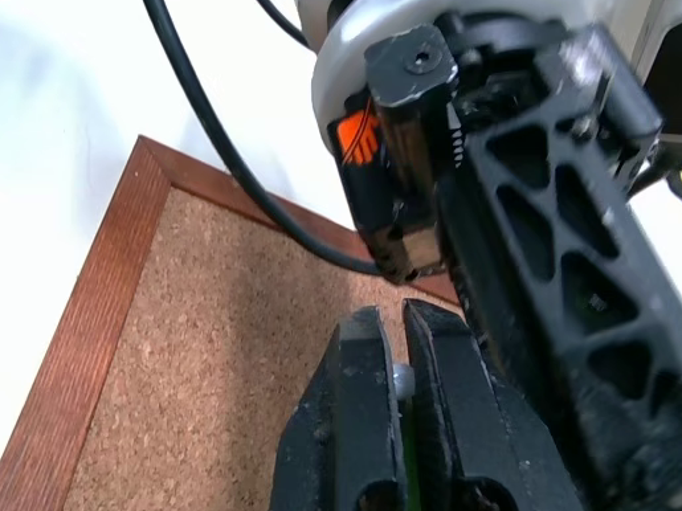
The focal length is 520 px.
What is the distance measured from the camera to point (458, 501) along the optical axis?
5.9 cm

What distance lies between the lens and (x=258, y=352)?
0.179 metres

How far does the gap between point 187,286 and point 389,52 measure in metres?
0.112

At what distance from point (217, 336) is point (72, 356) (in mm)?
46

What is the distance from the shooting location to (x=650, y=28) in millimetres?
108

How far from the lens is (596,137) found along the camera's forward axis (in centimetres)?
9.5

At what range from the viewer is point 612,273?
7.4 cm

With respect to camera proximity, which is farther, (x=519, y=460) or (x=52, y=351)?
(x=52, y=351)

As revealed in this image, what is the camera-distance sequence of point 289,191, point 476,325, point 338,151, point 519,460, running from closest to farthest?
point 519,460 < point 476,325 < point 338,151 < point 289,191

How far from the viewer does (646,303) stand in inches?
2.80

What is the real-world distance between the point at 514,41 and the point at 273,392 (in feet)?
0.418

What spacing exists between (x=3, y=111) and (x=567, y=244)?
0.609 feet

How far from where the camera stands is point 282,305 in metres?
0.196

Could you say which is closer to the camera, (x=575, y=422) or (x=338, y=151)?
(x=575, y=422)

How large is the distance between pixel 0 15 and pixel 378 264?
18.4 cm

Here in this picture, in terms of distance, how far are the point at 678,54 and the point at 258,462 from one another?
0.493 feet

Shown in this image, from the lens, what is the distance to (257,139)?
244 millimetres

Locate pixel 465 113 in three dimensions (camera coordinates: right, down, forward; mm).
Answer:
(24, -27, 99)

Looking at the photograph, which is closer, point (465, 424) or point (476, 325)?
point (465, 424)

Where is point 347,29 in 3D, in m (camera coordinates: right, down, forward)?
(0.001, -0.046, 0.106)

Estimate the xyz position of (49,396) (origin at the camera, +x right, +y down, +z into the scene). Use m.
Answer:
(-0.075, 0.037, 0.133)

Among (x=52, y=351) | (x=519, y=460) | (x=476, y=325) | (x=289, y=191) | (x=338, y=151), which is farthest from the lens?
(x=289, y=191)

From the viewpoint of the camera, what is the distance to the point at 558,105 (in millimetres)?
90
